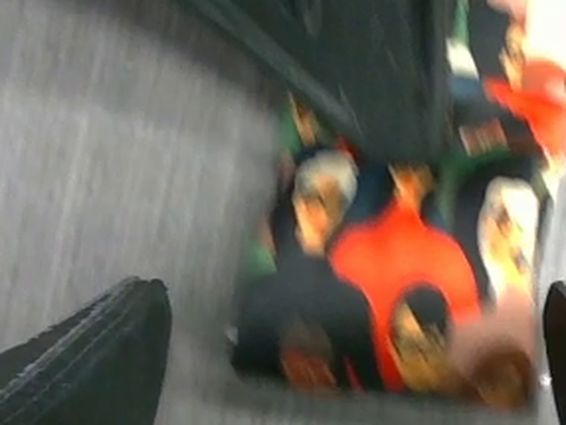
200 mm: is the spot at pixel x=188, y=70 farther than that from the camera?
No.
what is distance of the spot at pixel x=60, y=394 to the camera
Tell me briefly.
Roughly 101 mm.
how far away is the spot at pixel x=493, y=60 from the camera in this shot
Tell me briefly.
About 143 mm from the camera.
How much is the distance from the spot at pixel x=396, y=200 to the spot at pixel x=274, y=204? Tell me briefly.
~25 mm
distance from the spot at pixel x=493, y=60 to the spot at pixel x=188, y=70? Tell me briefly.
Around 62 mm.
